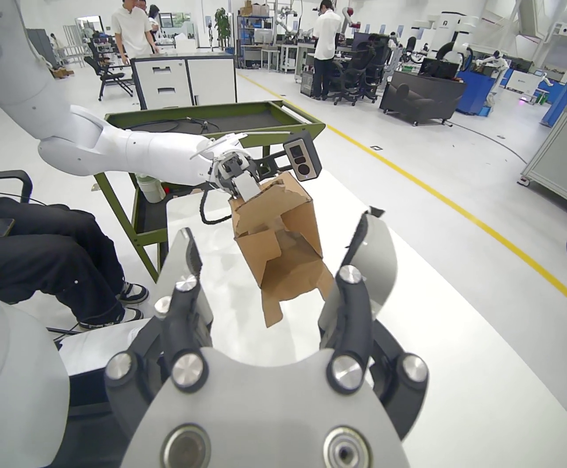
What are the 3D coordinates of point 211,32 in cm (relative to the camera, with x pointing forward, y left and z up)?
(492.0, 148.6, 468.3)

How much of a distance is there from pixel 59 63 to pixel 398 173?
6.067 m

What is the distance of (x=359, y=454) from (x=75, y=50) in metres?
6.441

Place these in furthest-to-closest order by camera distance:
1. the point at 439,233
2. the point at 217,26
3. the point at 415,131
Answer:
the point at 217,26 > the point at 415,131 > the point at 439,233

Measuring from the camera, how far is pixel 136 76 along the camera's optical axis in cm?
133.0

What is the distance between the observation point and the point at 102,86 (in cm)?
307.2

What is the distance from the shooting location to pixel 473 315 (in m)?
0.415

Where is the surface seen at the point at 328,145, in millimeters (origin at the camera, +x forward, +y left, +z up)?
(2557, -668, 972)

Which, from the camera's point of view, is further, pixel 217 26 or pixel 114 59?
pixel 217 26

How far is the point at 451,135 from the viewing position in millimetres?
3047

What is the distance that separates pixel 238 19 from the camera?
493.9 cm

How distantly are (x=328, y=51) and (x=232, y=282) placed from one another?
4.339 metres

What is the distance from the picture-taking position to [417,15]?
3724 millimetres

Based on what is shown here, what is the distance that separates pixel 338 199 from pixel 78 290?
87.2cm

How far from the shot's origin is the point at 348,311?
73mm

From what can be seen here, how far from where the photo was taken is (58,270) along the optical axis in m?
0.588

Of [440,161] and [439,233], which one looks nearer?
[439,233]

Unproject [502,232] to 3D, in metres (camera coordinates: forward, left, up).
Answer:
(1.527, -1.815, -0.056)

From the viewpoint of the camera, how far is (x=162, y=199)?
0.901m

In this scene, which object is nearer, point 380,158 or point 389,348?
point 389,348

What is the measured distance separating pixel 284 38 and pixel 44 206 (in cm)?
653.1

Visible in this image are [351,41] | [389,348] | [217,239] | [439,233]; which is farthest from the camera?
[351,41]

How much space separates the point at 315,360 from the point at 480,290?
5.498 feet
